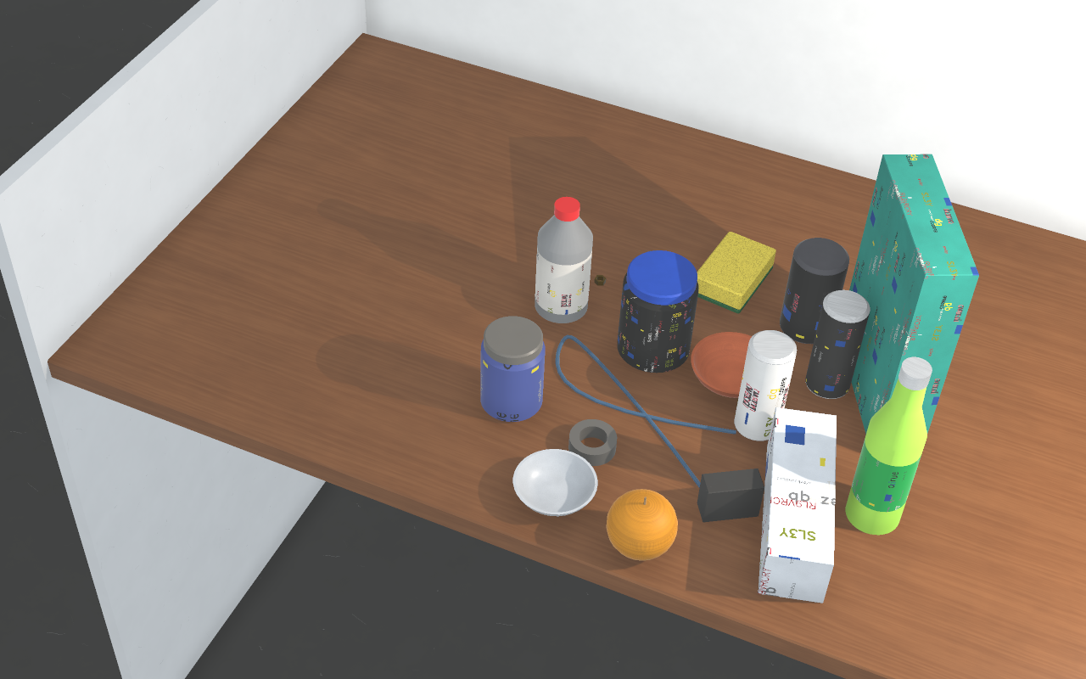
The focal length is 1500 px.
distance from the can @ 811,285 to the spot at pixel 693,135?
0.44 metres
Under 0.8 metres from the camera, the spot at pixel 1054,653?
no
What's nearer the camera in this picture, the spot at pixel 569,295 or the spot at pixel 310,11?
the spot at pixel 569,295
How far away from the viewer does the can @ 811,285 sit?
1.76 metres
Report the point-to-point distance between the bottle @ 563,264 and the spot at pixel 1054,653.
0.69 metres
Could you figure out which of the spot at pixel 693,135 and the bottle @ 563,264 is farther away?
the spot at pixel 693,135
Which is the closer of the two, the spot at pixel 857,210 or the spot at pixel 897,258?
the spot at pixel 897,258
